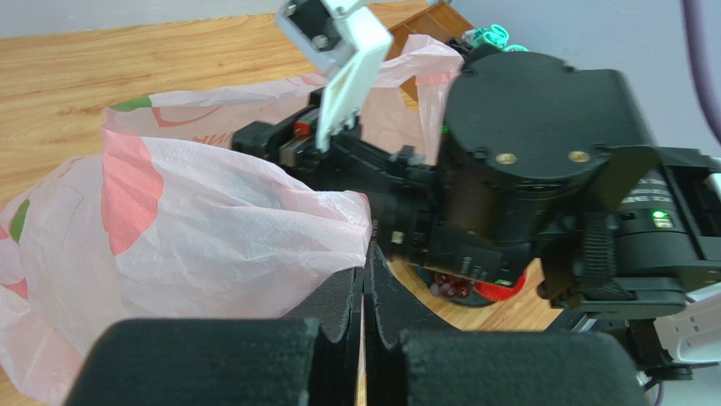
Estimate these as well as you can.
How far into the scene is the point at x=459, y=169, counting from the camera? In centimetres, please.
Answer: 12.4
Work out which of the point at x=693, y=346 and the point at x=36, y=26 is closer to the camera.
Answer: point at x=693, y=346
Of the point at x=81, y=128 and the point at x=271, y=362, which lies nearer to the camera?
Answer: point at x=271, y=362
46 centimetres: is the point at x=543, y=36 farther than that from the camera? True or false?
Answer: true
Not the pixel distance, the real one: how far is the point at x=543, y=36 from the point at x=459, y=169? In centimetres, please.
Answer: 80.9
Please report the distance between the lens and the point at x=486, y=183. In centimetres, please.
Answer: 11.9
